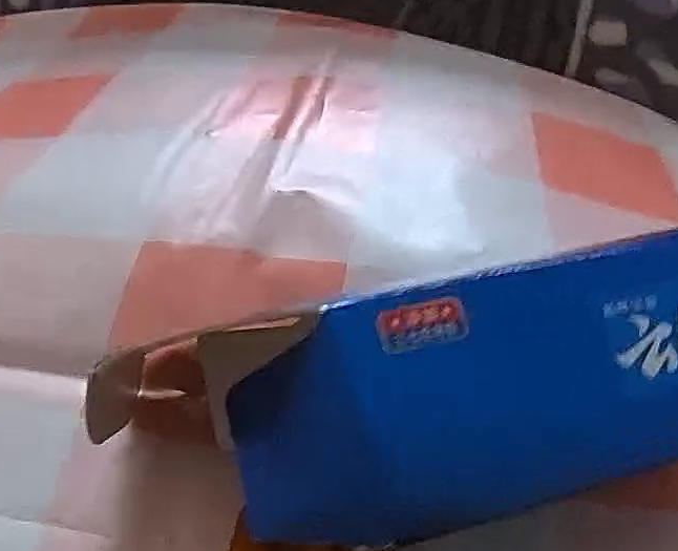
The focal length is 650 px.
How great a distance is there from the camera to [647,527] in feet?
0.41

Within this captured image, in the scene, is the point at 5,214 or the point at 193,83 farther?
the point at 193,83

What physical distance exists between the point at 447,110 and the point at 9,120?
17.3 cm

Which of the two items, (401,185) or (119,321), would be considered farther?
(401,185)

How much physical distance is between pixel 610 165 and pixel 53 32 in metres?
0.28

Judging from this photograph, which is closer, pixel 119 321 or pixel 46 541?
pixel 46 541

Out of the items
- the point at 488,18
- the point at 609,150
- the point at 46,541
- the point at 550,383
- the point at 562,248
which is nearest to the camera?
the point at 550,383

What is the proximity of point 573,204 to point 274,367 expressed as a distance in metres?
0.14

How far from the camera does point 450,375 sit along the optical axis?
0.324 ft

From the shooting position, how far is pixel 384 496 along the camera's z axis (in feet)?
0.30

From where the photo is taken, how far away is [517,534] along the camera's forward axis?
0.12m

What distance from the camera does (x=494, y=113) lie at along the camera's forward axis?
24.6cm

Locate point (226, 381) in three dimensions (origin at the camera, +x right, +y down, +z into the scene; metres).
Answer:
(-0.020, 0.018, 0.112)

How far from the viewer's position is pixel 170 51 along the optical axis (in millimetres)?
280

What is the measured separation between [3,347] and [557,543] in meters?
0.14

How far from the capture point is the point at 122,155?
21.2 cm

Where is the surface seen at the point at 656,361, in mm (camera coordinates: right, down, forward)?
(54, 12, 101)

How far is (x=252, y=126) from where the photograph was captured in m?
0.23

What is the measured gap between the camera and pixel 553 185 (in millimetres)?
212

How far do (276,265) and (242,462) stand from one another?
72mm

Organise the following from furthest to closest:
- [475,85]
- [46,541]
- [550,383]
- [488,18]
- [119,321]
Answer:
1. [488,18]
2. [475,85]
3. [119,321]
4. [46,541]
5. [550,383]

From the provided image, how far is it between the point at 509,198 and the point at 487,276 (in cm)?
10.3

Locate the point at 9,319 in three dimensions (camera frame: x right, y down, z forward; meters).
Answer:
(-0.089, 0.008, 0.161)
